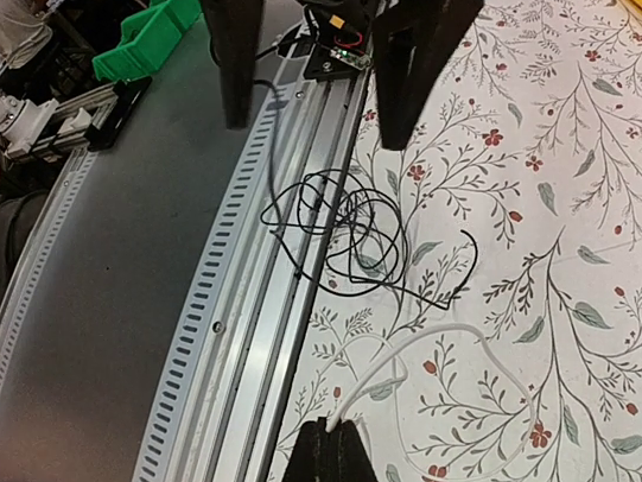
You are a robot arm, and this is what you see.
Looking through the camera, the surface at <226, 333> is about 340 mm away.
The actual distance between the surface at <541, 65> and the surface at <99, 249> is close to 565 mm.
The surface at <541, 65> lies at roughly 342 mm from the camera.
Judging by eye, the surface at <10, 49> is 1743 mm from the camera.
